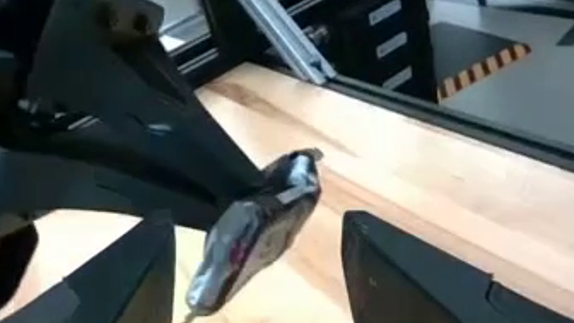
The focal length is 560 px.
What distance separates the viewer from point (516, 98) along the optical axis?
1.84m

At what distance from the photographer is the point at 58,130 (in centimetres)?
15.1

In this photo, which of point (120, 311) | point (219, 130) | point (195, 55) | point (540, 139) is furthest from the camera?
point (195, 55)

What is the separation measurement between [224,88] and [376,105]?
0.15 m

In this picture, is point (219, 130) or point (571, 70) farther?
point (571, 70)

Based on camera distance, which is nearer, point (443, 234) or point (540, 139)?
point (443, 234)

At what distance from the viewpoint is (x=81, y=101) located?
13.8 centimetres

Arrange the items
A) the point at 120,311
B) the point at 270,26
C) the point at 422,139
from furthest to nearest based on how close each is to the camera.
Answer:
the point at 270,26
the point at 422,139
the point at 120,311

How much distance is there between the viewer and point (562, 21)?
7.148ft

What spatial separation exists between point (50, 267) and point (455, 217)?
0.24m

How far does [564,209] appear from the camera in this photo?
0.940ft

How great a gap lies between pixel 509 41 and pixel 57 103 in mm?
2242

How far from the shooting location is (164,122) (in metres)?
0.14

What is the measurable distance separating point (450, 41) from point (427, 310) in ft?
7.62

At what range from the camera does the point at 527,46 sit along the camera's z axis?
2.09 metres

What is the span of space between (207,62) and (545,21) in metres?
2.05

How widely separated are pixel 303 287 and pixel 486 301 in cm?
21.4

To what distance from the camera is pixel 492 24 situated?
2.30 meters

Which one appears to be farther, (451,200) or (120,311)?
(451,200)

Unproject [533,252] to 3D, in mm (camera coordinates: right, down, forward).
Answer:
(110, 41, 269)

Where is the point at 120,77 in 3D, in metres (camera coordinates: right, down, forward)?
(-0.043, -0.022, 0.138)

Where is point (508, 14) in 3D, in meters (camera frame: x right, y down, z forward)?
(0.879, -0.594, 2.336)

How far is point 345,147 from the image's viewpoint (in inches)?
14.70
